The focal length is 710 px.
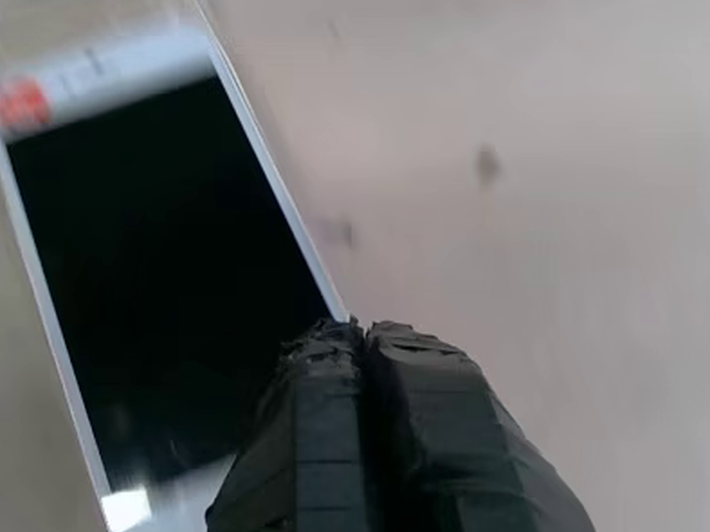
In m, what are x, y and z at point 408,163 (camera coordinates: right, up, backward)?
(0.012, 0.024, -0.171)

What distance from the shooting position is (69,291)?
14.6 cm

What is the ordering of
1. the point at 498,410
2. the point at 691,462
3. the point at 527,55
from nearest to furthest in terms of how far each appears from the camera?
the point at 498,410 < the point at 691,462 < the point at 527,55

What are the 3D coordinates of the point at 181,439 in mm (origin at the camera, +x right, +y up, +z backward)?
(-34, -34, -136)

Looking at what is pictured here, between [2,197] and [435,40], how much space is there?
113 mm

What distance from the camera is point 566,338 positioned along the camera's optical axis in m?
0.160

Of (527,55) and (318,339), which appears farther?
(527,55)

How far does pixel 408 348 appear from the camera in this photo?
82 mm

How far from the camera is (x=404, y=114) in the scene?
177 mm

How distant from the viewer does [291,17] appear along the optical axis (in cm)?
18.3

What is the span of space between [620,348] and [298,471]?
0.117 meters

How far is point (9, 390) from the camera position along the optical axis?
0.141 m

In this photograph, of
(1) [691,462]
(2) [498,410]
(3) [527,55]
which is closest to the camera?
(2) [498,410]

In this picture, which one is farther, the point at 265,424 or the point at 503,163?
the point at 503,163

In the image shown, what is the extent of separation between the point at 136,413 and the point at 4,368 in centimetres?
3.1

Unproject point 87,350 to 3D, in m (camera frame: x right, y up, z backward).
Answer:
(-0.055, -0.017, -0.142)

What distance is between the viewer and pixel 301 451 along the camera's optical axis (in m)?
0.064

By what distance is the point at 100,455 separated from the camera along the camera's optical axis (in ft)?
0.442

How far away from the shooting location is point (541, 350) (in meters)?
0.158

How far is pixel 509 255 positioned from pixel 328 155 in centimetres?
4.7

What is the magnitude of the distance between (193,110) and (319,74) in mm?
33

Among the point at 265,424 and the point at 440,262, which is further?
the point at 440,262

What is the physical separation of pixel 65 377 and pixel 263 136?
71 mm
